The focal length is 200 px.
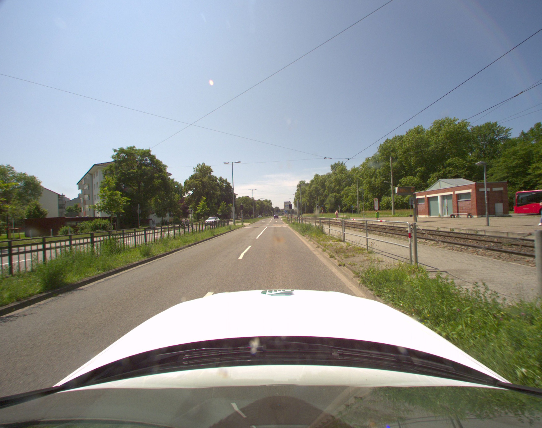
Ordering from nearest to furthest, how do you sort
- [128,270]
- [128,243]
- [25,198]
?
[128,270] < [128,243] < [25,198]

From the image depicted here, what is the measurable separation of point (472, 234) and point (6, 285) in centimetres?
1624

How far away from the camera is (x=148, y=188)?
33641 mm

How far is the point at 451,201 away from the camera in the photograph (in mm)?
22229

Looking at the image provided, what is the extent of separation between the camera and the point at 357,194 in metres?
71.4

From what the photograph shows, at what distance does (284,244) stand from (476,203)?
20864 millimetres

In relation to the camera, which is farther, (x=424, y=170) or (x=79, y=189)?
(x=79, y=189)

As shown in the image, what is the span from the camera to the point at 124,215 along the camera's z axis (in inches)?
1189

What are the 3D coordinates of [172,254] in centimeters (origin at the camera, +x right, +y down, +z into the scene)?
(-413, 164, 816)

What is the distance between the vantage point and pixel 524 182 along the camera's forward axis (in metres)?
34.7

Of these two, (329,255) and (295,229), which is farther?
(295,229)

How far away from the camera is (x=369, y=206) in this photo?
6602 cm

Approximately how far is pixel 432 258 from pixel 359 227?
14127mm

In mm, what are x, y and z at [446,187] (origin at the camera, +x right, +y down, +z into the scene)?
(18956, -2744, 22406)

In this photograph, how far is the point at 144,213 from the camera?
33.2 metres

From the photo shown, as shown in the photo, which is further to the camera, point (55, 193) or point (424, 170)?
point (55, 193)

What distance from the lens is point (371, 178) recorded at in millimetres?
68005

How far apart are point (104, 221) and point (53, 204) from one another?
226ft

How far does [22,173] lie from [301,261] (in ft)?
292

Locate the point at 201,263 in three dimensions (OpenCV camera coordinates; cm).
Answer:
(-231, 159, 642)

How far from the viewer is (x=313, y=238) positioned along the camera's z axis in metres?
10.1

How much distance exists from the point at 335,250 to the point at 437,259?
2.66 m

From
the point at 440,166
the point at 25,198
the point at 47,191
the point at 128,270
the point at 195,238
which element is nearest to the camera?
the point at 128,270
